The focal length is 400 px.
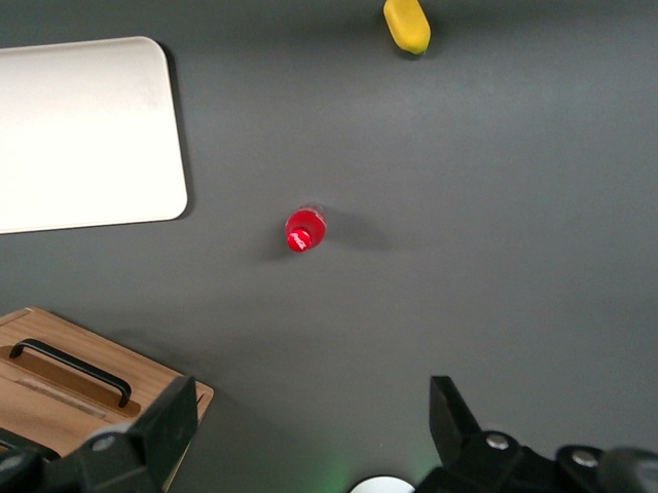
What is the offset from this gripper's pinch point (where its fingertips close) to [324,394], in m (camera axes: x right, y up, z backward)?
(-0.007, -0.207, -0.541)

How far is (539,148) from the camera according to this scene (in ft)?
2.006

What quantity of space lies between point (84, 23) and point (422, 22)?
19.19 inches

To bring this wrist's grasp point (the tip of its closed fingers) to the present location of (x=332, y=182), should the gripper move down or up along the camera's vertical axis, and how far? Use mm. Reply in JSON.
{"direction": "up", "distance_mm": 155}

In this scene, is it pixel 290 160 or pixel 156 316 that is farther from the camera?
pixel 156 316

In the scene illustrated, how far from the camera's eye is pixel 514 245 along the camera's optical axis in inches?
25.27

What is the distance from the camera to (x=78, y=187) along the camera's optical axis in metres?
0.623

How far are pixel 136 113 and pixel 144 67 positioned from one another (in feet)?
0.226

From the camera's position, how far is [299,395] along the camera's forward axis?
27.41 inches

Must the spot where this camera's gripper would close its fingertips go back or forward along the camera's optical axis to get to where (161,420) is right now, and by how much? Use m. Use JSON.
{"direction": "back", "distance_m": 0.041}

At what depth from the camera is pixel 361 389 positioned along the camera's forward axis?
69.4cm

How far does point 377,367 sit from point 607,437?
0.443 m

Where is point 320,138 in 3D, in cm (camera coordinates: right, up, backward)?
(-2.1, 16.8, -60.9)

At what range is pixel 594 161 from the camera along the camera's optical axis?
0.615 m

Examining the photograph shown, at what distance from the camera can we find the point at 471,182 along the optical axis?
0.622m

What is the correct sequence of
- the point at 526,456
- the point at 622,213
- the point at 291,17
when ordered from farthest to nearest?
1. the point at 622,213
2. the point at 291,17
3. the point at 526,456

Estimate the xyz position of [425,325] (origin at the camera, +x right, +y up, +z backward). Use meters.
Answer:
(0.154, -0.132, -0.669)

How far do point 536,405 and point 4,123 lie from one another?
3.252ft

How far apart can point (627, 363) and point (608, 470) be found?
766mm

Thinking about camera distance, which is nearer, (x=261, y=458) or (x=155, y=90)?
(x=155, y=90)

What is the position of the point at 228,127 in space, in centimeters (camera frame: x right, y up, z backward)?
(-16.1, 18.3, -60.6)

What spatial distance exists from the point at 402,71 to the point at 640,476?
0.595m

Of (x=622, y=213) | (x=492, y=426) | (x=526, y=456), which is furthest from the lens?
(x=492, y=426)

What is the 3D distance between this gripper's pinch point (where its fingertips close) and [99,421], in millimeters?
499

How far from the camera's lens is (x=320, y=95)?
0.597 meters

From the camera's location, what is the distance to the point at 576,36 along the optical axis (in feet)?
1.901

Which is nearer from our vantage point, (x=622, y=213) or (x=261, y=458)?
(x=622, y=213)
